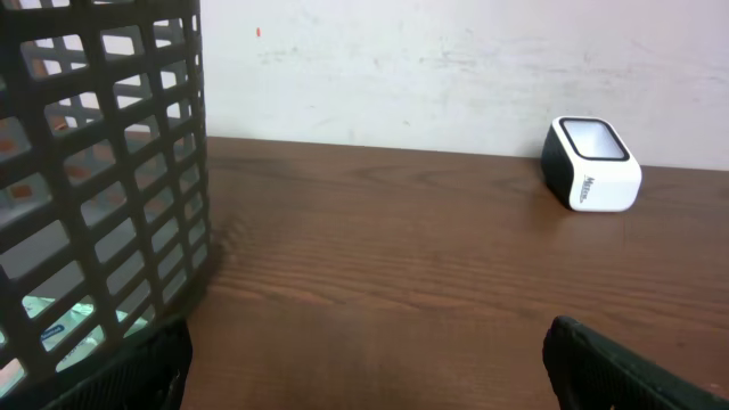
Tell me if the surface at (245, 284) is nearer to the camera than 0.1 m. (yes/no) No.
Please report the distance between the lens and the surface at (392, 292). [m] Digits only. 0.337
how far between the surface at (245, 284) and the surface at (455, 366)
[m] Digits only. 0.194
